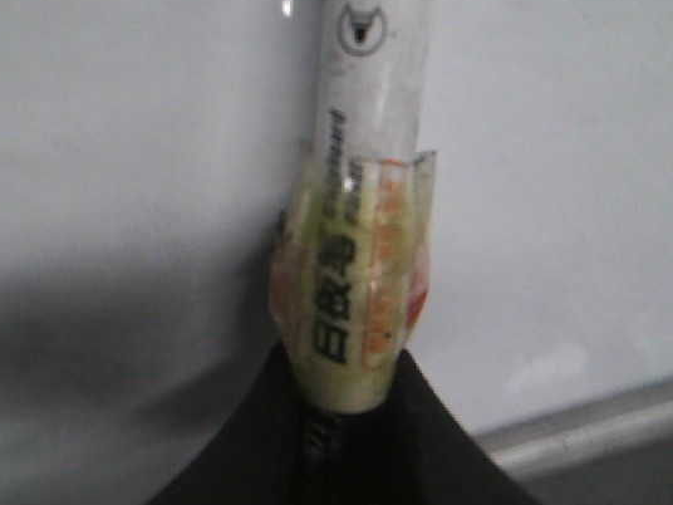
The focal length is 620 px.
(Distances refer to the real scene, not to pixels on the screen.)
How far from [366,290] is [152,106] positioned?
5.0 centimetres

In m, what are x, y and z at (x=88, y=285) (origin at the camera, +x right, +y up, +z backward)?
(-0.048, -0.006, -0.122)

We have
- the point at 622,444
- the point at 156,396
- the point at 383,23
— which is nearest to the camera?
the point at 383,23

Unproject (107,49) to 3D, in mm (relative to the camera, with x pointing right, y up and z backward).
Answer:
(-38, 33, -101)

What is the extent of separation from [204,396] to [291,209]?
6.1cm

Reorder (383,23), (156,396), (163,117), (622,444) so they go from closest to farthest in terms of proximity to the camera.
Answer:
(383,23), (163,117), (156,396), (622,444)

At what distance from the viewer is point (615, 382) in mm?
167

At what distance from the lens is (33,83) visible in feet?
0.337

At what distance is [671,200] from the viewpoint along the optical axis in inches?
5.56

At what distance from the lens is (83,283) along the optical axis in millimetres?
122

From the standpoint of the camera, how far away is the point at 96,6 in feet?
0.323

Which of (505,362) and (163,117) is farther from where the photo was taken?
(505,362)

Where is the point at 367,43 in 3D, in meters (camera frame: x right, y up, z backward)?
(0.004, 0.029, -0.083)

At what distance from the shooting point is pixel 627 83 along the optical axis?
0.125 m

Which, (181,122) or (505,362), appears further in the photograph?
(505,362)

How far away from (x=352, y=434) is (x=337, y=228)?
0.033 m

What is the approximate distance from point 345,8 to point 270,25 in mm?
26

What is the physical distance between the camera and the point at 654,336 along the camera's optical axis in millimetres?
162

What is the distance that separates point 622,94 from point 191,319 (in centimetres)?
10.0

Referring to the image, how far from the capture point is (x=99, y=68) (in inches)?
4.04

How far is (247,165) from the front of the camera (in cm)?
11.4

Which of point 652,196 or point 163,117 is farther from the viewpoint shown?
point 652,196

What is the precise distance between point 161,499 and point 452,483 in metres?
0.033
